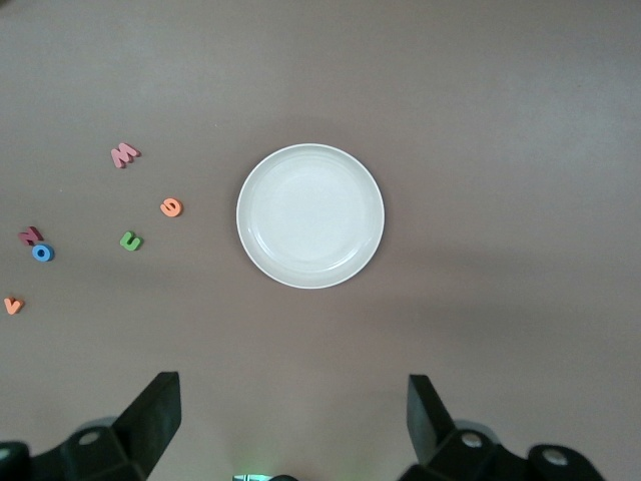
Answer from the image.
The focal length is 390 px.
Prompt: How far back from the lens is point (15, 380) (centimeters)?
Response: around 61.6 cm

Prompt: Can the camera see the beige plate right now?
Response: yes

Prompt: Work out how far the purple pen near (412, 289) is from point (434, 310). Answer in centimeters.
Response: no purple pen visible

